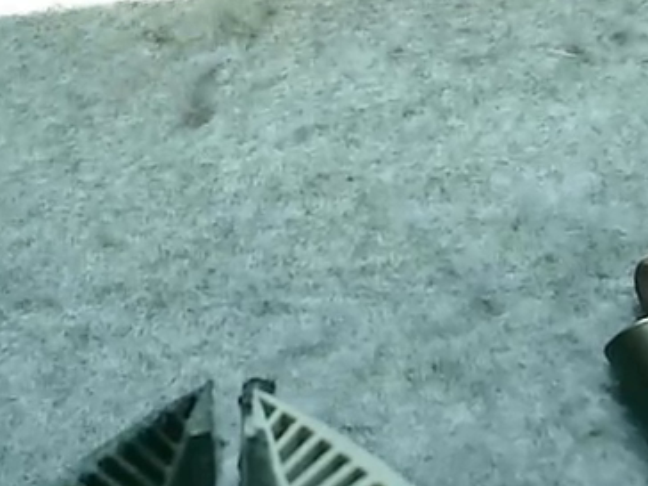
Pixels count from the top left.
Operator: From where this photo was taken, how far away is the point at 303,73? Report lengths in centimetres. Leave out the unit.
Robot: 27.1
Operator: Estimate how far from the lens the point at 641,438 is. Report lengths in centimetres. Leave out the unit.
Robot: 18.5
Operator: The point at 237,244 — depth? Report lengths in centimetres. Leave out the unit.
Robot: 23.3
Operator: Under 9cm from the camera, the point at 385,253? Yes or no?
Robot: No.
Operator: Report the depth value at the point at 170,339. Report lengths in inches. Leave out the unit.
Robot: 8.6
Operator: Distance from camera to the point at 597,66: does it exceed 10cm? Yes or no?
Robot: Yes.
